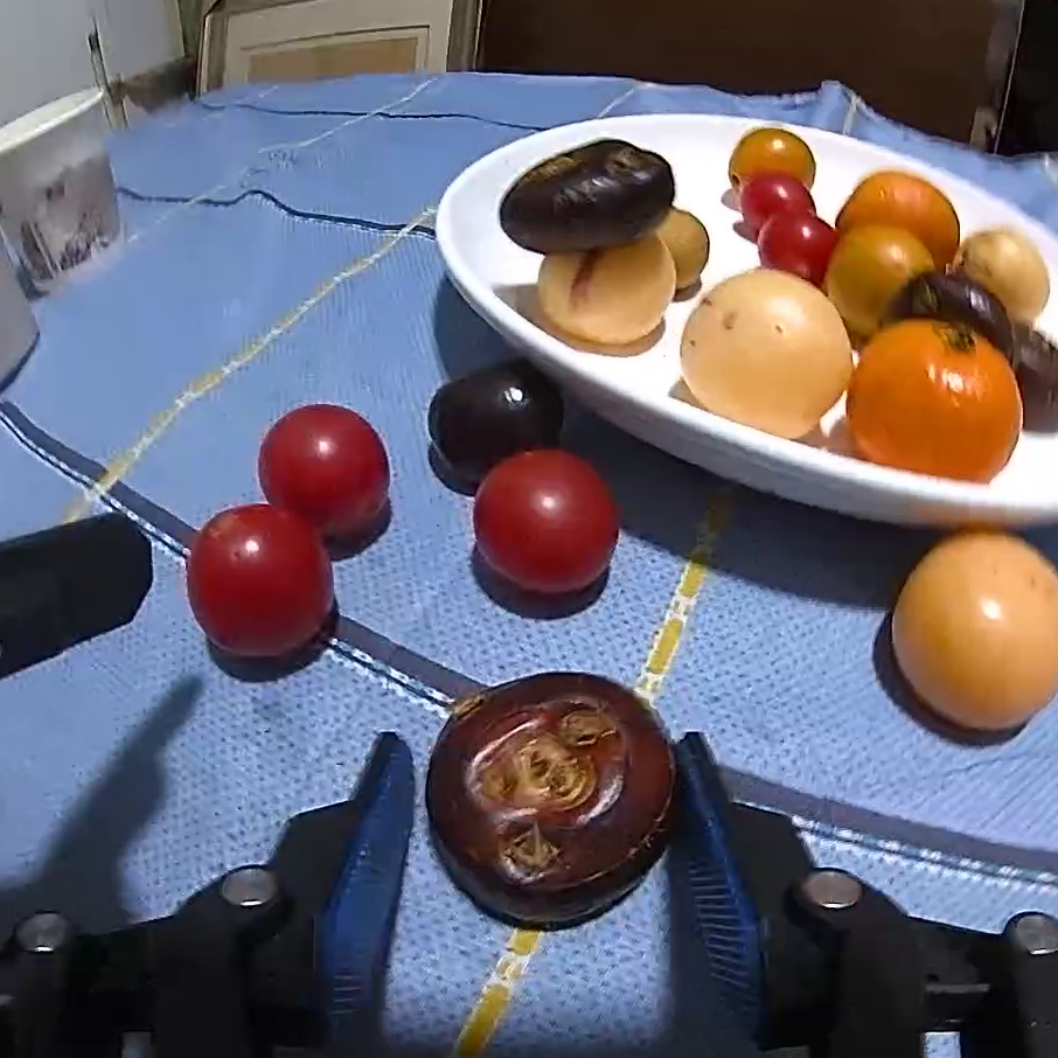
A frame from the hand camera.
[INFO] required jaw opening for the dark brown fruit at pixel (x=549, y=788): 4 cm.
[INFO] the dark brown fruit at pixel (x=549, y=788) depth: 11 cm.
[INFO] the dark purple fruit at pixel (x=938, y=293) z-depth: 16 cm.
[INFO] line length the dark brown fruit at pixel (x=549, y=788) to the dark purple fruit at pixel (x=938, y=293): 16 cm.
